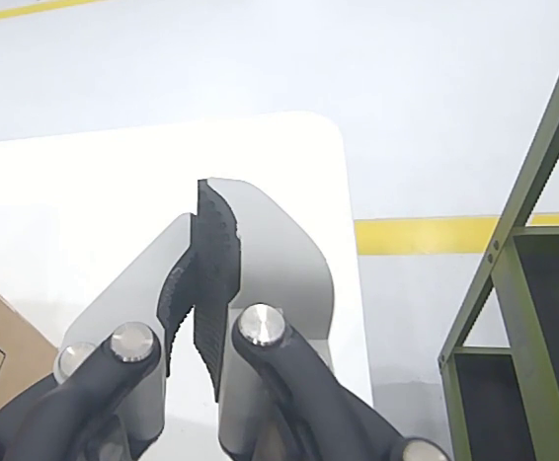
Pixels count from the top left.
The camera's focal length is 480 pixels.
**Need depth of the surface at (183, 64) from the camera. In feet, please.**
5.5 ft.

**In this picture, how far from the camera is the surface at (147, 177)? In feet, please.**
1.5 ft.

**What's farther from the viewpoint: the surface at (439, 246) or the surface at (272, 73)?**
The surface at (272, 73).

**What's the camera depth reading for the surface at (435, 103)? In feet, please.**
4.6 ft.

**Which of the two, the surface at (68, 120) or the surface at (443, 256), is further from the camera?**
The surface at (68, 120).

